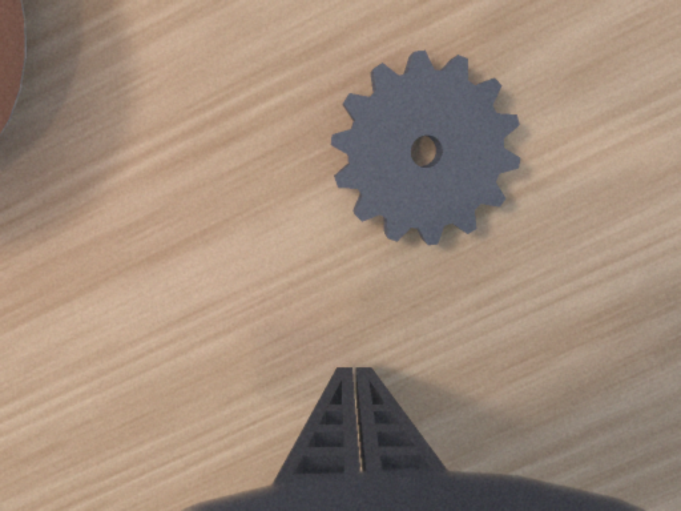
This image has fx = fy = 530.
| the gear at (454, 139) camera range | 122 millimetres |
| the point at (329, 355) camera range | 141 millimetres |
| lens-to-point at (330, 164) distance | 131 millimetres |
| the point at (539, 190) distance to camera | 134 millimetres |
